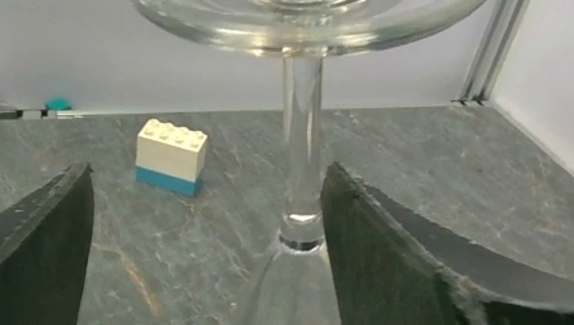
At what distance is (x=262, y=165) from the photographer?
65.7 cm

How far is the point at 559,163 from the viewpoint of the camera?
0.78 meters

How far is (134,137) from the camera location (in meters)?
0.65

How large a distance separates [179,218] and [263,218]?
0.277ft

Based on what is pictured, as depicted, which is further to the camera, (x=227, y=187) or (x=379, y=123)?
(x=379, y=123)

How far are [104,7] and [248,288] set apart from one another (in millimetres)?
387

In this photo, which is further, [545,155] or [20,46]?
[545,155]

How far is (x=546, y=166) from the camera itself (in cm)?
77.0

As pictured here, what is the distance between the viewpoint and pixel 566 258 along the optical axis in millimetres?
628

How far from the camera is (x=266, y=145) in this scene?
691 mm

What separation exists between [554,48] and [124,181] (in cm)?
59.7

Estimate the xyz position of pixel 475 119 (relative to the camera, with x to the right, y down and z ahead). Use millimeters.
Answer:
(259, -61, 836)

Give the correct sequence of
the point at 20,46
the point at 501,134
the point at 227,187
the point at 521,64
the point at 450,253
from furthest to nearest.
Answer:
the point at 521,64 → the point at 501,134 → the point at 20,46 → the point at 227,187 → the point at 450,253

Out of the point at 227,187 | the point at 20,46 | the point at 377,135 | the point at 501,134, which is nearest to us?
the point at 227,187

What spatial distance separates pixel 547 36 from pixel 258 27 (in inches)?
32.70

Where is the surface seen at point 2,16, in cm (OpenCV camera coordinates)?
(-33.9, -17.2, 63.8)

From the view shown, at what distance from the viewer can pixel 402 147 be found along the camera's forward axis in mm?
740

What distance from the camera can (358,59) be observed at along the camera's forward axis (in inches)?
33.32

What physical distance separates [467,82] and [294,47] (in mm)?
901

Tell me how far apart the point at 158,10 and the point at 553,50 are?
0.83 meters

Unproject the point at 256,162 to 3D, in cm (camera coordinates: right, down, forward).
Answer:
(-3.6, -0.1, 65.8)

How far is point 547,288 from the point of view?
0.248 feet

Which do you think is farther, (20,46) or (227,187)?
(20,46)
